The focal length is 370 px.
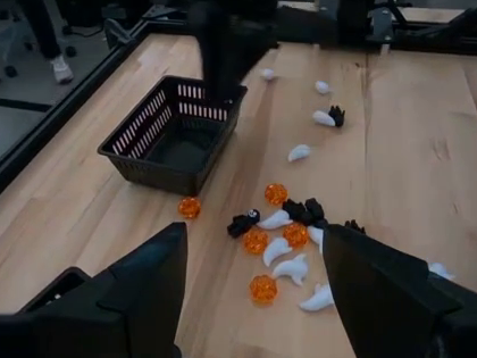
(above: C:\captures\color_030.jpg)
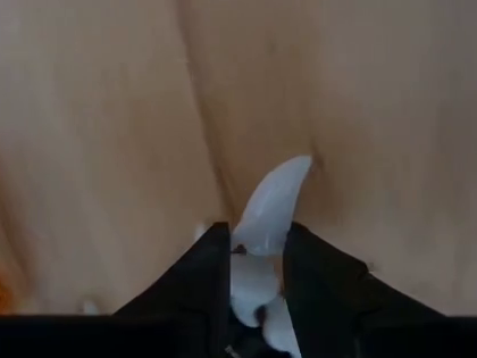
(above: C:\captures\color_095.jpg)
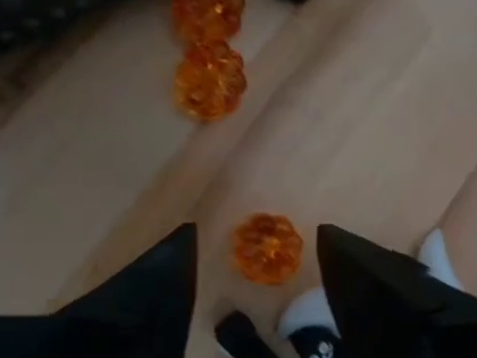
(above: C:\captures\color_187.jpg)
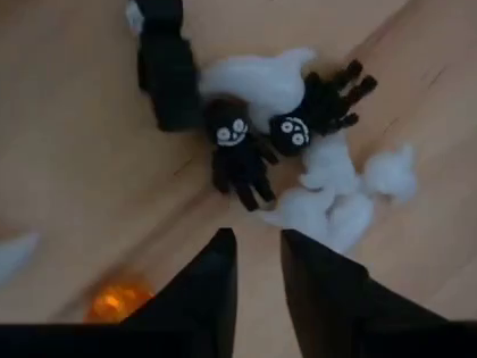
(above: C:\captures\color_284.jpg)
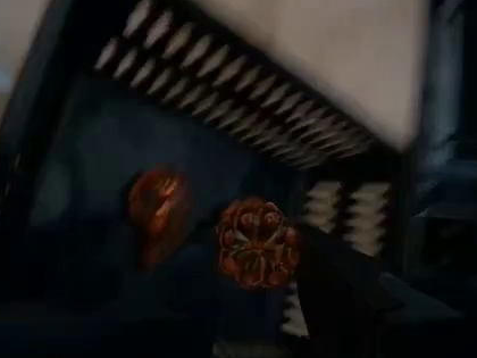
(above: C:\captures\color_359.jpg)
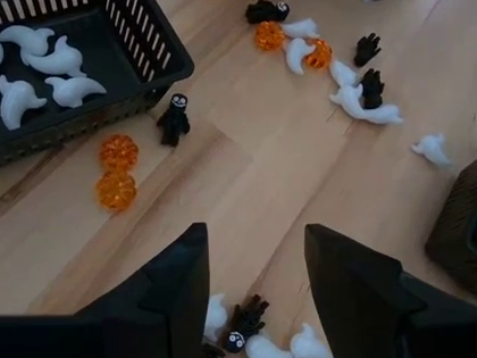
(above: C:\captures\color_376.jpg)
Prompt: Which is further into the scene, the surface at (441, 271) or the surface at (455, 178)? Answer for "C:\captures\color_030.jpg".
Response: surface at (455, 178)

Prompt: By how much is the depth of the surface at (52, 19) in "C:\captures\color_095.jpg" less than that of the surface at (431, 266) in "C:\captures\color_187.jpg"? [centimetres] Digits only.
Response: 3.2

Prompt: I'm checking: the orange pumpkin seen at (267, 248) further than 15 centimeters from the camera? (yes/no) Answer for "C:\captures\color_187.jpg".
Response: no

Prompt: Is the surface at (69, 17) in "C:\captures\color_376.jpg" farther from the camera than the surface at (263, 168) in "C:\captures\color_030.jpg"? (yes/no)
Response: no

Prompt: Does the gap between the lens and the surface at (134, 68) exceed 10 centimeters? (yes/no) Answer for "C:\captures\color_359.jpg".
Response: yes

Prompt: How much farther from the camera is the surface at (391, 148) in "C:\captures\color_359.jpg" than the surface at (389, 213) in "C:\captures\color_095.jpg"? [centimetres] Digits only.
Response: 5.1

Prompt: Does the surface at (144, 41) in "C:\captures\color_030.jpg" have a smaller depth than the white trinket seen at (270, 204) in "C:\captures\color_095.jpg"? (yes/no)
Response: no

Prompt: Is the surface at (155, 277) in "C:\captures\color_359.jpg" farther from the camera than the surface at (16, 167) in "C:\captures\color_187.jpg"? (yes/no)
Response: no

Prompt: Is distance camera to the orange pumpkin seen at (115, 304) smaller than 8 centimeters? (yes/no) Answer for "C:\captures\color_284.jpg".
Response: no

